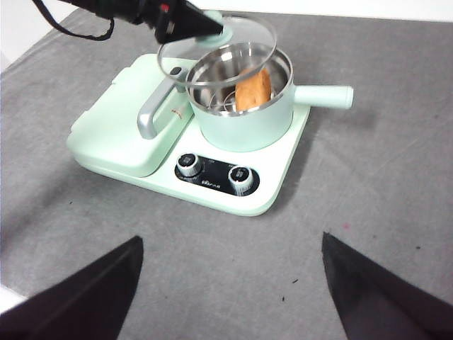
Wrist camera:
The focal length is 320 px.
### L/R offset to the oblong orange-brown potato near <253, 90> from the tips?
Maybe 2.9 cm to the right.

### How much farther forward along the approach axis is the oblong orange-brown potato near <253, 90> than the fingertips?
I'd say 35.8 cm.

